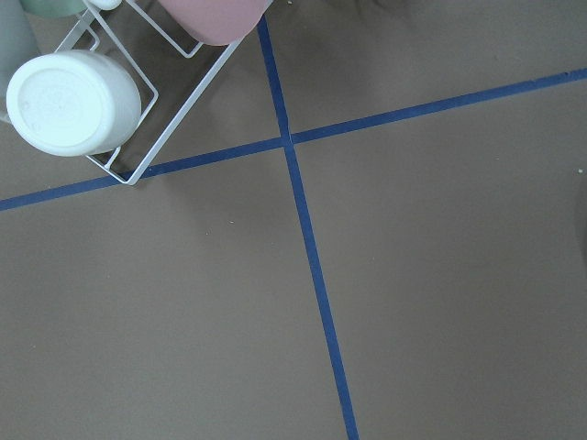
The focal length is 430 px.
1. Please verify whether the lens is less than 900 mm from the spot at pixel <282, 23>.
Yep.
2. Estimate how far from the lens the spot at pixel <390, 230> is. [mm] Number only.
395
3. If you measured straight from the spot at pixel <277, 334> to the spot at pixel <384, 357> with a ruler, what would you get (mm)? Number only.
101
